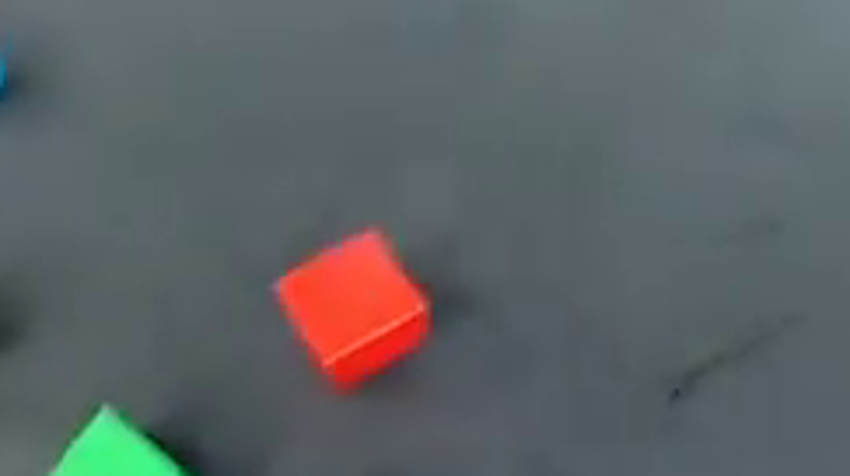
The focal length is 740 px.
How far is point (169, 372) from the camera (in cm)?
21.9
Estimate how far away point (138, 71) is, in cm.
26.7
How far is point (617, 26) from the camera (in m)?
0.301
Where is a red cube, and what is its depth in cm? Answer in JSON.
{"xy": [358, 313], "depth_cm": 20.1}
